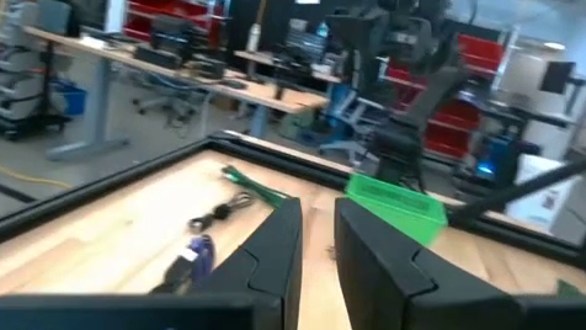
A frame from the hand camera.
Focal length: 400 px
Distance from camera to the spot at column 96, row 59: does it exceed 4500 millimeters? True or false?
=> False.
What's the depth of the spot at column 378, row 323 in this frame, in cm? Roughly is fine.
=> 7 centimeters.
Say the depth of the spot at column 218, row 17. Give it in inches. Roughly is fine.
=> 184 inches.
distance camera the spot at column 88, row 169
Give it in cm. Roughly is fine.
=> 253 centimeters.
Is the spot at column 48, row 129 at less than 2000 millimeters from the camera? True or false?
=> False.
